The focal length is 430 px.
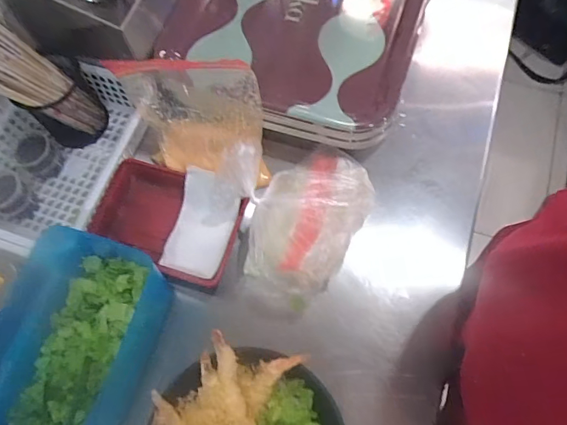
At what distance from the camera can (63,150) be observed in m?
0.572

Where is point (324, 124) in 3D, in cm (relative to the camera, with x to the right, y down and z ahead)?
(4.8, -10.4, 50.4)

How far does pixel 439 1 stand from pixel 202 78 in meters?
0.561

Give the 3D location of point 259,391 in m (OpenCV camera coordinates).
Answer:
(-0.023, 0.170, 0.408)

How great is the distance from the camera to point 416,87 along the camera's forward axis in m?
1.057

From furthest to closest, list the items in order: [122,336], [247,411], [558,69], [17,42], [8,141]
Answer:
[558,69] → [8,141] → [17,42] → [122,336] → [247,411]

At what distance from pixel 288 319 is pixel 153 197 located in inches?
9.00

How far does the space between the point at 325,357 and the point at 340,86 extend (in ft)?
1.052

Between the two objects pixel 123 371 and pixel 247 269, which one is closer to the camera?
pixel 123 371

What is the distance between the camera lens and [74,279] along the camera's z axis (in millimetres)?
478

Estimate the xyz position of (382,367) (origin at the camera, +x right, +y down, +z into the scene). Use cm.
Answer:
(10.8, 16.9, 46.9)

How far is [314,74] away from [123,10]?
262 mm

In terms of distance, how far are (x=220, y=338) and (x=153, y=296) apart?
0.099 m

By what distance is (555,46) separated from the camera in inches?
57.08

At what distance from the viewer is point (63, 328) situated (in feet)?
1.555

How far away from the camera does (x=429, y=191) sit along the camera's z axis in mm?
546

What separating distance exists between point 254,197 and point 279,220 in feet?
0.125

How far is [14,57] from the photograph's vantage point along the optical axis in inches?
18.75

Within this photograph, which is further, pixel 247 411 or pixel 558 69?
pixel 558 69

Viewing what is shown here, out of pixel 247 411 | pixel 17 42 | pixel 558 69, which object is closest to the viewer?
pixel 247 411

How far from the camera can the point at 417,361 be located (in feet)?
1.536

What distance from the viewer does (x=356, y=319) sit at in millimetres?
491

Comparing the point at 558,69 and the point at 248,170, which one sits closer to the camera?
the point at 248,170
